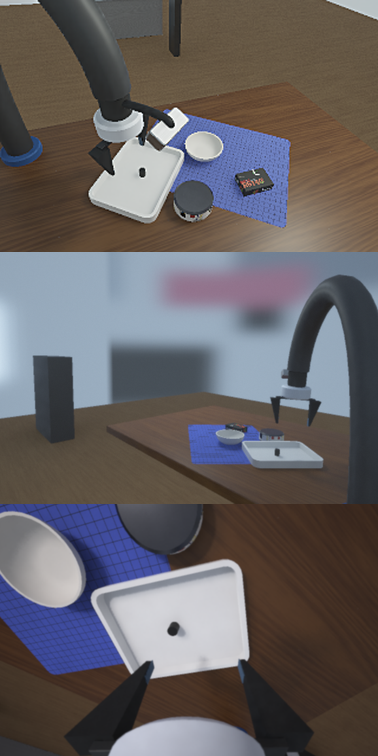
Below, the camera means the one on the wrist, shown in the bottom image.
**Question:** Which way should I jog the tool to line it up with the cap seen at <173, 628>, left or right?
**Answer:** left

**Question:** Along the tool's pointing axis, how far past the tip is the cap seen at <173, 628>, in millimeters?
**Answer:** approximately 81 millimeters

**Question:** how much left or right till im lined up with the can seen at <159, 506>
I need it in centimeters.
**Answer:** left: 3.4 centimeters

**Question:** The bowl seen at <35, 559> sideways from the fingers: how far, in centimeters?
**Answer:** left: 20.7 centimeters

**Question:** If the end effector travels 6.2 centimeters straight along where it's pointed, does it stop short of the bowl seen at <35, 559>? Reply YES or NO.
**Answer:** YES

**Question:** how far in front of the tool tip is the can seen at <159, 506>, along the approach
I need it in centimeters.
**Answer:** approximately 7.2 centimeters

